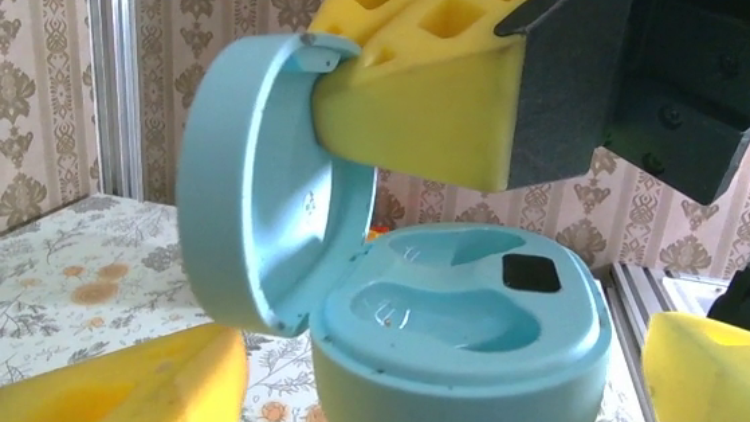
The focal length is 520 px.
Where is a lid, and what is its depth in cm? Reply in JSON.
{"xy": [275, 211], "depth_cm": 8.5}
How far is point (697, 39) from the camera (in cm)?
11.6
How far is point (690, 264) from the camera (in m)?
0.705
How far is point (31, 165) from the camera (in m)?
0.646
